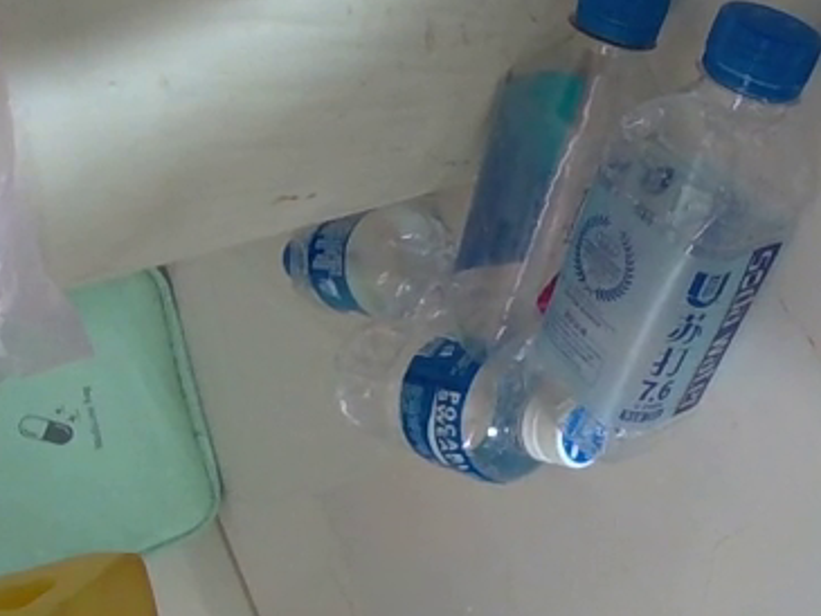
Operator: 40 centimeters forward along the gripper axis — would that still leave it short of the blue-labelled bottle at x=696, y=198? Reply YES or NO.
Robot: NO
Operator: Where does the blue-labelled bottle at x=696, y=198 sit laterally compared with the fingertips?
Robot: Right by 4.9 centimeters
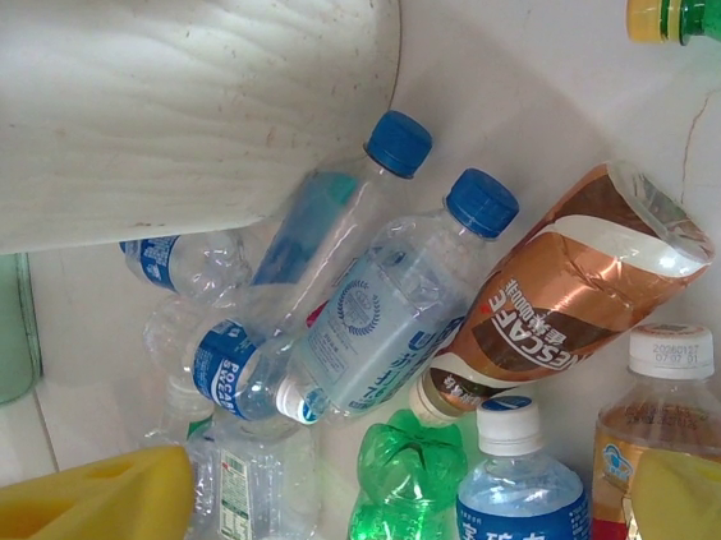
Operator: 20 centimeters forward along the gripper axis — would that still leave it short of the green bottle at x=410, y=462? Reply YES or NO.
Robot: NO
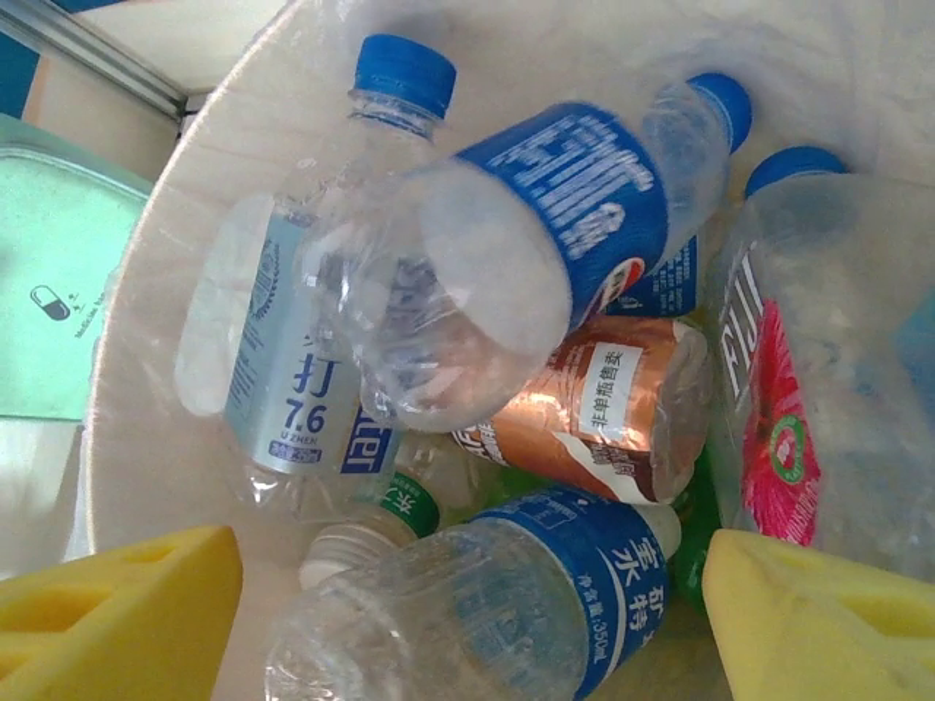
Operator: 20 centimeters forward along the gripper axis — would that still leave it short of the blue cap at x=398, y=66? Reply YES or NO.
Robot: NO
